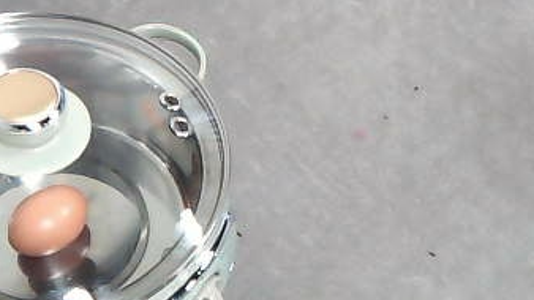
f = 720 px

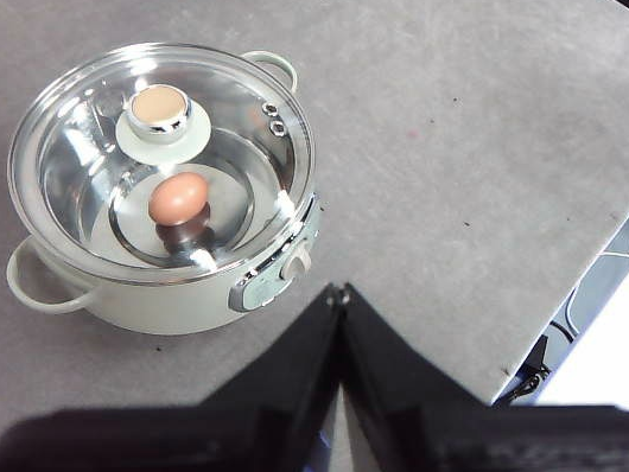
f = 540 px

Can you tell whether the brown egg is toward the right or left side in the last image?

Left.

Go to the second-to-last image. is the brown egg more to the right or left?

Left.

